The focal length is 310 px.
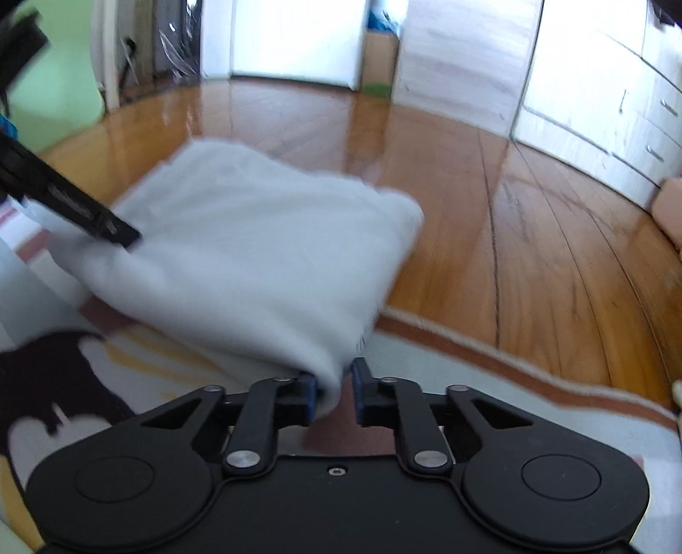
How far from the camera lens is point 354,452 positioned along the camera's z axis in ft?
0.502

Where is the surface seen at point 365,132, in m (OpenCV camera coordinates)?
(0.067, -0.331, 0.587)

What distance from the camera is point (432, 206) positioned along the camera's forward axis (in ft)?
1.241

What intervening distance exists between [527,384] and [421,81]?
43.79 inches

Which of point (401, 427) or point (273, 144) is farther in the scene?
point (273, 144)

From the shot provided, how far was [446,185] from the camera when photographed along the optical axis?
0.433 metres

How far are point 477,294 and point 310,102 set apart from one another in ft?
2.471

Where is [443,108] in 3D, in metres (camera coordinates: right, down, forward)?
(0.393, -0.665, 0.944)

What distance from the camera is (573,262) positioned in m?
0.332

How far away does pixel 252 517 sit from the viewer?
0.042 meters

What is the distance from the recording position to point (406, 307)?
0.246m

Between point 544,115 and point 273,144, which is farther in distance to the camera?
point 544,115

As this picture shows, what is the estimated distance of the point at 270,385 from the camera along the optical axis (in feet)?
0.308

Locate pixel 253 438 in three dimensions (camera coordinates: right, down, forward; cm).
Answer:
(-1.7, 3.1, 6.4)

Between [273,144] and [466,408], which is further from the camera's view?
[273,144]

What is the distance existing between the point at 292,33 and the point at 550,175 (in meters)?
1.155

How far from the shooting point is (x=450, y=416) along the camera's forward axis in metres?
0.082

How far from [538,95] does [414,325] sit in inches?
44.79

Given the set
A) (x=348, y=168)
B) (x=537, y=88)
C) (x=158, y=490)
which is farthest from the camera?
(x=537, y=88)

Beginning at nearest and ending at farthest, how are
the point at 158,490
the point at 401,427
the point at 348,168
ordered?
the point at 158,490
the point at 401,427
the point at 348,168

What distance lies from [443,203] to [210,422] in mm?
389

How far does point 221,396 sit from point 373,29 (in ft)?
4.280

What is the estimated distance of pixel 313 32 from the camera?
97.5 centimetres
